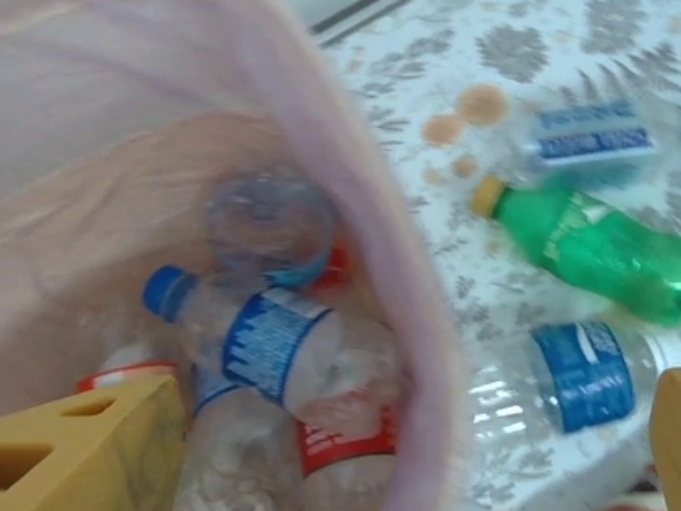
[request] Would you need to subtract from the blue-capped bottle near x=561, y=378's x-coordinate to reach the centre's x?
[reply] yes
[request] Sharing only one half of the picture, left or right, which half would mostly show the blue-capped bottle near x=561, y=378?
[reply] right
